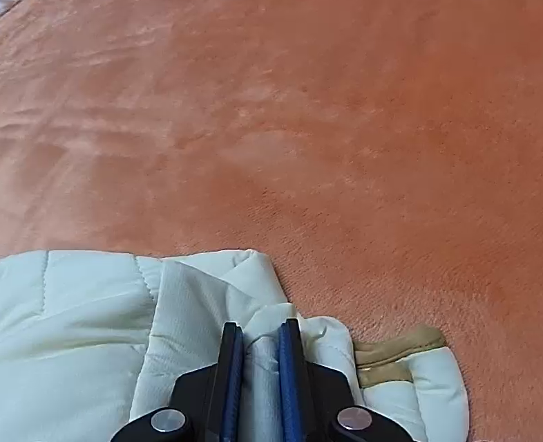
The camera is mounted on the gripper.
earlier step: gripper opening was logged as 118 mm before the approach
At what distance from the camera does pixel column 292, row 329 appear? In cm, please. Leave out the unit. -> 11.2
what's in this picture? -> a dark gripper is reaching down onto a pale, stitched, padded-looking item with a tan-brown patch, lying on a soft orange-brown surface.
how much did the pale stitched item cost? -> can't tell from a photo
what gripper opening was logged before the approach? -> it was logged as 118 mm.
